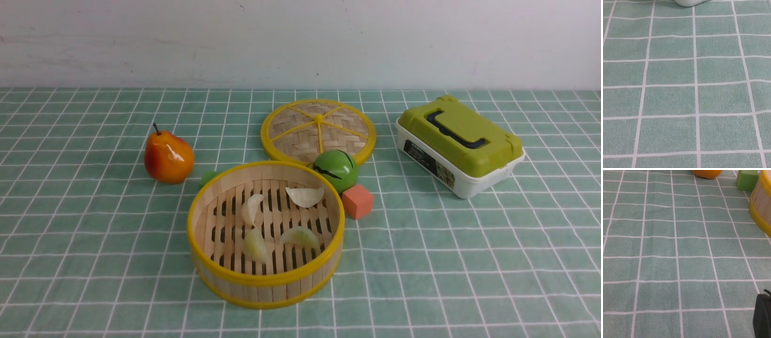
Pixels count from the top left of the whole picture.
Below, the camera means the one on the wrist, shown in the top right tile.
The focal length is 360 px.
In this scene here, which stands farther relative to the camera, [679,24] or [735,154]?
[679,24]

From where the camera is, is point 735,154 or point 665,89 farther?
point 665,89

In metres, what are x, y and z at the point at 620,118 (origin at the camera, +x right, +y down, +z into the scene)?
(-0.056, 0.029, 0.300)

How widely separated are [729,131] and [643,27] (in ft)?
0.586

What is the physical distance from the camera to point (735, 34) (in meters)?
0.387

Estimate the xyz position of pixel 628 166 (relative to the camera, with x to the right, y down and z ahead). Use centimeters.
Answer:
(-4.3, 6.1, 26.1)

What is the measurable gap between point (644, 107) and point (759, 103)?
0.099 metres

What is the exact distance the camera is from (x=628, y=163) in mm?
264

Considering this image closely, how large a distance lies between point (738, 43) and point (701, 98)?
0.094 m

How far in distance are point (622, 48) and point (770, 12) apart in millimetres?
177

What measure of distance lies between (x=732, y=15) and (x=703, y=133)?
18.4 centimetres

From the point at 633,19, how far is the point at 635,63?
0.084 meters

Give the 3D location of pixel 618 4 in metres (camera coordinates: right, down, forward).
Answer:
(-0.084, -0.097, 0.446)

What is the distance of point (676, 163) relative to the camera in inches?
10.32

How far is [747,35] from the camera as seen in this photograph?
1.267ft

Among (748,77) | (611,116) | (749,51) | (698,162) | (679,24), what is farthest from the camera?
(679,24)

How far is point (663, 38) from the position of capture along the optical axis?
0.387 metres

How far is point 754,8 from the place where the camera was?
0.427 metres

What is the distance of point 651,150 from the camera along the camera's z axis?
272 mm

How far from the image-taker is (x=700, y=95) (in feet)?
1.037

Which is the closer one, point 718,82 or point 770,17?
point 718,82

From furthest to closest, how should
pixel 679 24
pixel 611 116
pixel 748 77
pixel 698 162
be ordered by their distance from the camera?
pixel 679 24 > pixel 748 77 > pixel 611 116 > pixel 698 162

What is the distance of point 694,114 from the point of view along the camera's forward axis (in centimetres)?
29.9
